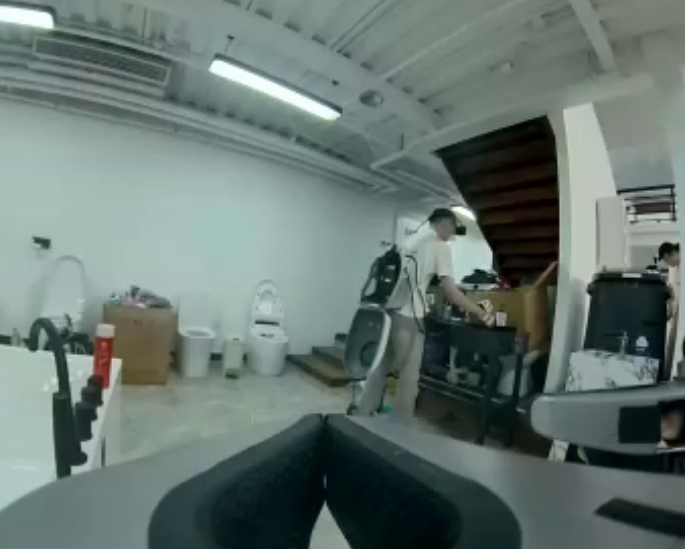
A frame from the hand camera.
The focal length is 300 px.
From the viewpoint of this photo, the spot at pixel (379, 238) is 240.1 in away.
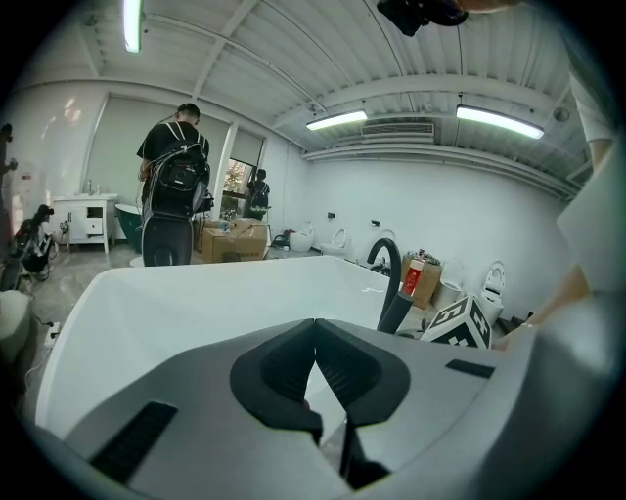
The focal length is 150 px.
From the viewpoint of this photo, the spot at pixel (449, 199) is 106.6 in away.
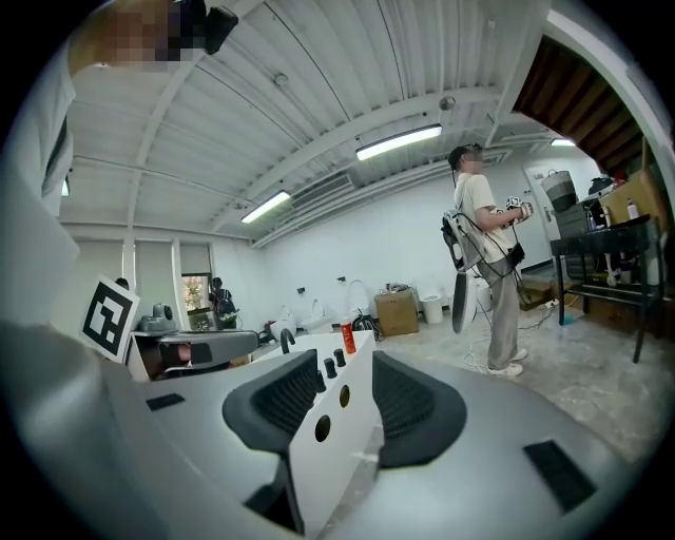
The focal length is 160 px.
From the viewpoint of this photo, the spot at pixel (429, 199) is 138.2 in away.
